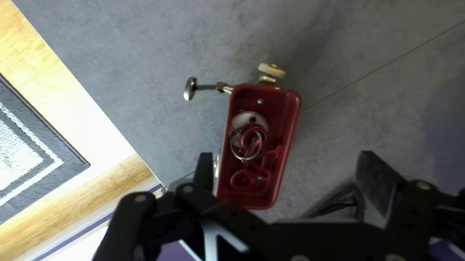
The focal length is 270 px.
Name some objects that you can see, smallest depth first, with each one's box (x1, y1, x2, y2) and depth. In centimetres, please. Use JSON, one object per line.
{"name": "red metal tray", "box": [216, 84, 301, 210], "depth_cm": 18.4}
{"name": "metal thumb screw", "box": [183, 77, 218, 101], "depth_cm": 20.2}
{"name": "gray rug", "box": [0, 76, 90, 224], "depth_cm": 104.9}

